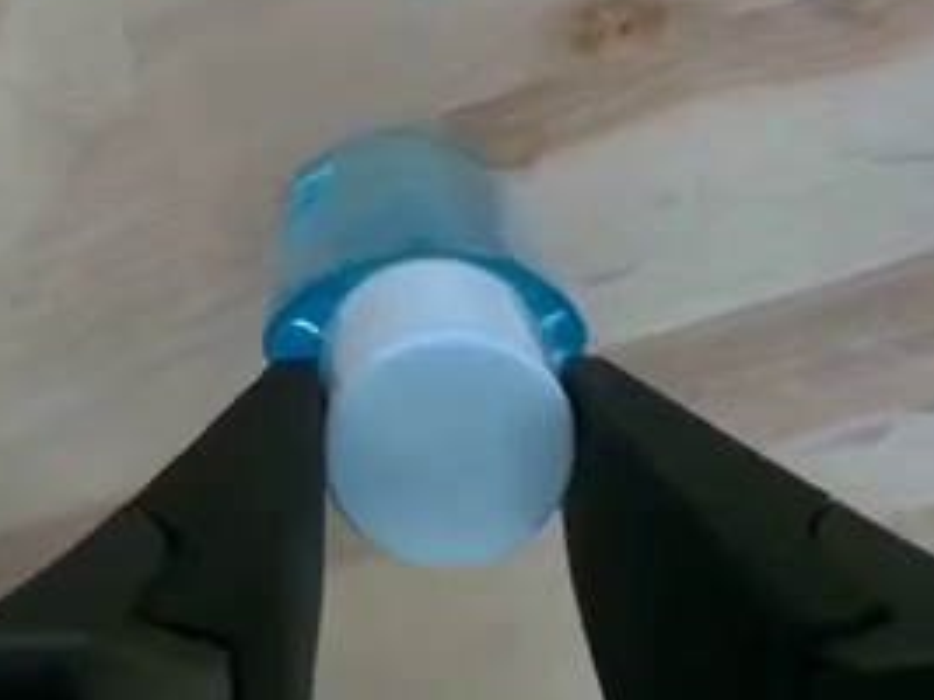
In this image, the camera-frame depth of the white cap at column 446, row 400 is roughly 3.7 inches.
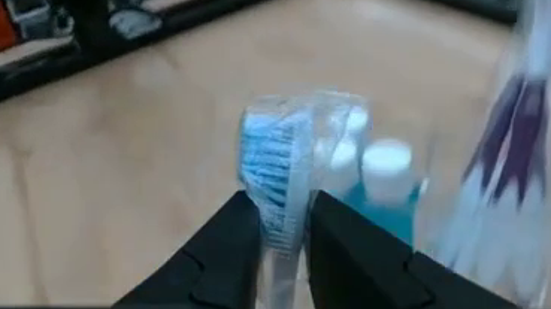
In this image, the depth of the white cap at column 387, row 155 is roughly 9.0 inches.
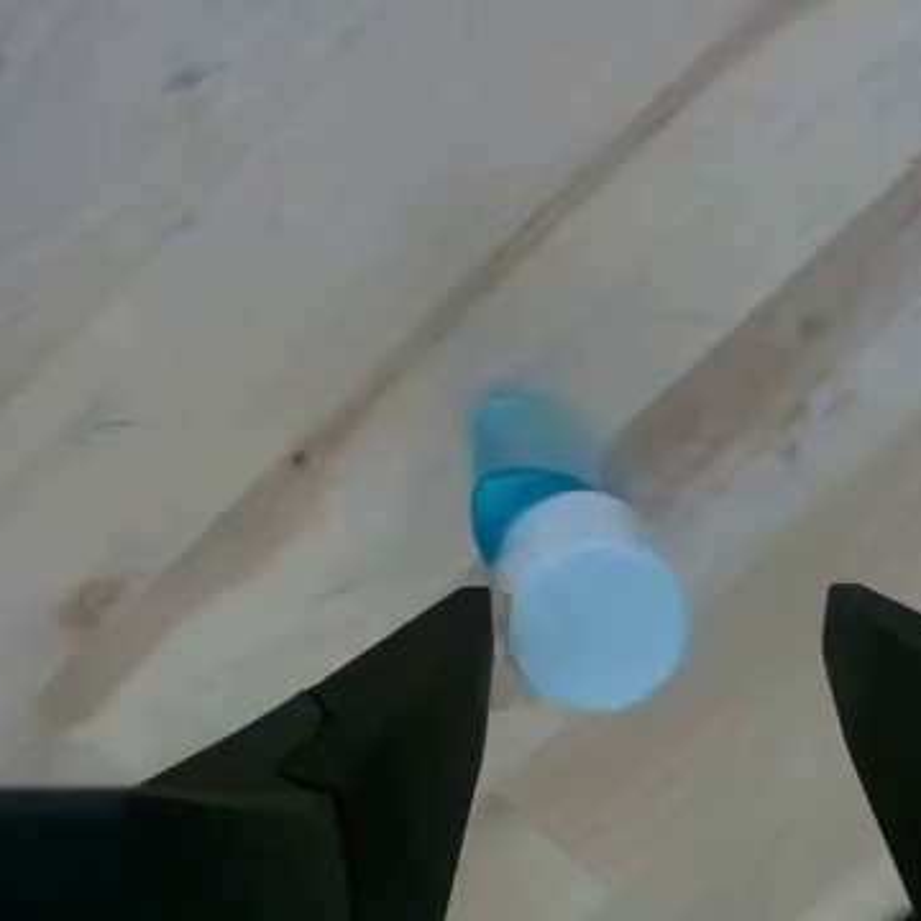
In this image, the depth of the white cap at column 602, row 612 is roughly 3.9 inches.
